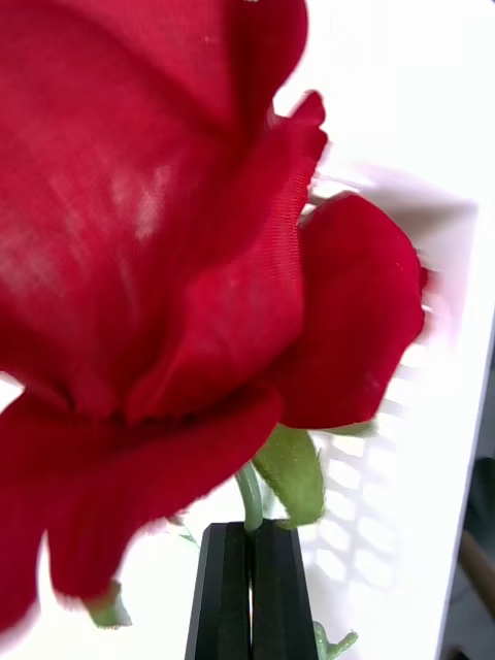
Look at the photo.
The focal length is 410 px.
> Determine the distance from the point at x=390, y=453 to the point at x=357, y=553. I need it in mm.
82 millimeters
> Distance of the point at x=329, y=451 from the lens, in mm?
309 millimeters
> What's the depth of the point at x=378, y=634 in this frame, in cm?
26.9 centimeters
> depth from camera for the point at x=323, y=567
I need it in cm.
31.5 centimeters
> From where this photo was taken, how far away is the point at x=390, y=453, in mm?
279 millimeters
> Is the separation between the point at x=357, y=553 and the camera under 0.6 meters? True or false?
true
